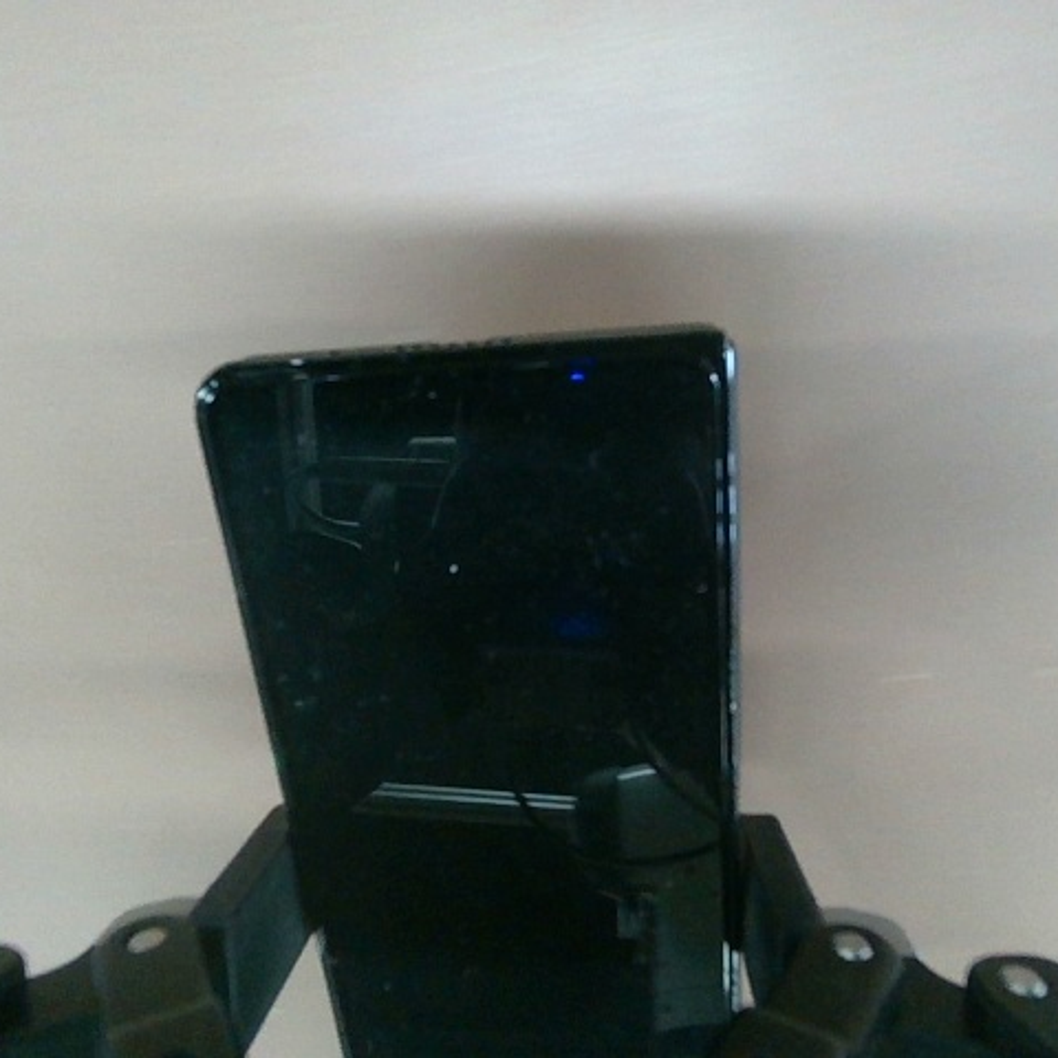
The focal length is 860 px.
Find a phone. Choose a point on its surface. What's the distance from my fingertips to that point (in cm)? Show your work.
Where the fingertips would meet: pixel (533, 842), depth ≈ 16.4 cm
Phone: pixel (483, 534), depth ≈ 11.4 cm
Forward = object depth - fingertip depth = 11.4 - 16.4 = -5.0 cm
Right of the fingertips ≈ -0.3 cm
Down from the fingertips ≈ -5.9 cm
Distance = √(forward² + right² + down²) = √((-5.0)² + (-0.3)² + (-5.9)²) = 7.7 cm
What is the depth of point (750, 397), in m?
0.176
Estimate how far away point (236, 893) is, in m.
0.123
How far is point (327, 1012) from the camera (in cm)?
24.4
